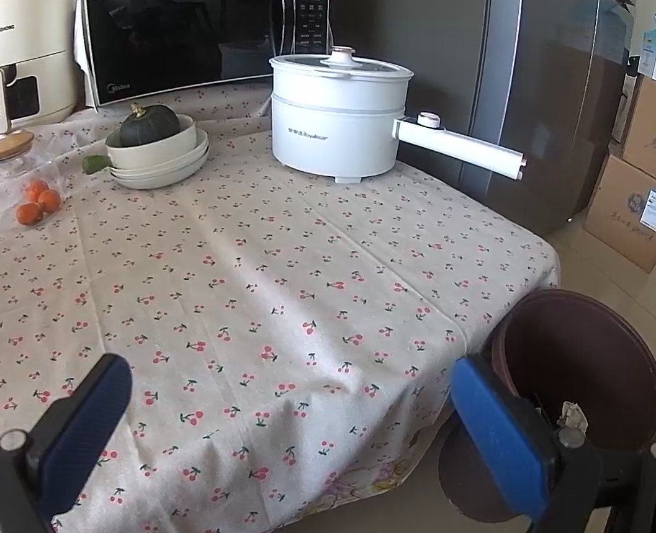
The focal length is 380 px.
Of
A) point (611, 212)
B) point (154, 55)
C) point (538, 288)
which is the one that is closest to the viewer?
point (538, 288)

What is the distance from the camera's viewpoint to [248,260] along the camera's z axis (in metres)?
0.408

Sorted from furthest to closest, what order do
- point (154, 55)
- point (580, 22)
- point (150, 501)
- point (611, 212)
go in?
point (611, 212) → point (580, 22) → point (154, 55) → point (150, 501)

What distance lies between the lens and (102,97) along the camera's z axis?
1.646 feet

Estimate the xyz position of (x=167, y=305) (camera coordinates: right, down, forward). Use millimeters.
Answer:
(-160, 40, 358)

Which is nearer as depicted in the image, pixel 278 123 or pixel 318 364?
pixel 318 364

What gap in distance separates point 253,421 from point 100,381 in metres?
0.194

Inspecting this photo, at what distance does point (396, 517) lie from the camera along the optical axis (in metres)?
0.474

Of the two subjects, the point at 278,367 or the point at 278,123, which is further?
the point at 278,123

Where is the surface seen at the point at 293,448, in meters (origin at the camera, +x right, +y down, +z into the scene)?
(-0.025, 0.143, 0.275)

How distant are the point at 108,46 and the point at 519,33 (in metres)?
0.675

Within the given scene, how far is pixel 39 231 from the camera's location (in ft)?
1.405

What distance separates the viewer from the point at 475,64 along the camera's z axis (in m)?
0.592

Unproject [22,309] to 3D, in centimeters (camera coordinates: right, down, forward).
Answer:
(-33.1, 5.2, 31.8)

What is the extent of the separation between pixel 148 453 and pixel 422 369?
0.752 feet

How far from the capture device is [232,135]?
0.714m

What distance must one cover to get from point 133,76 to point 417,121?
0.469 metres

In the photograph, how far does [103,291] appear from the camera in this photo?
0.361 meters

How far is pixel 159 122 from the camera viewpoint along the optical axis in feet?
1.680

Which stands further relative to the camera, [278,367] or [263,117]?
[263,117]

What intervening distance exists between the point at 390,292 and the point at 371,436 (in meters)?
0.149

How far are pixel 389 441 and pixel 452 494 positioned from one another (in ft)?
0.868

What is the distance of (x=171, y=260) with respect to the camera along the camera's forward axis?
0.415 m
